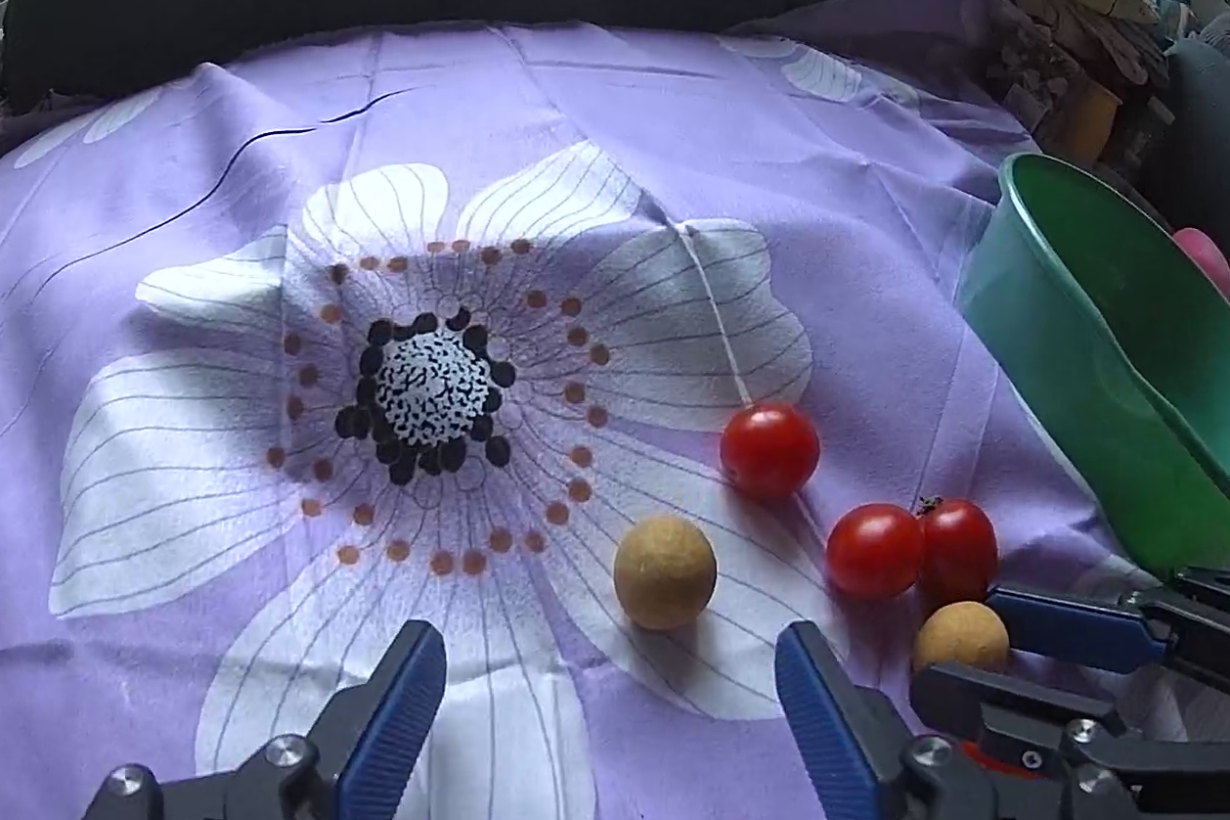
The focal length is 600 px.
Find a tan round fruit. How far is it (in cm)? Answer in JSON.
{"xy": [664, 565], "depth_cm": 13.6}
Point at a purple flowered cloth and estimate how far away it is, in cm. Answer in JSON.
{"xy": [191, 410], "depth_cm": 13.7}
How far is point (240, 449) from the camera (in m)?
0.141
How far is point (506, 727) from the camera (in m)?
0.127
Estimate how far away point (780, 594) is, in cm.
15.8
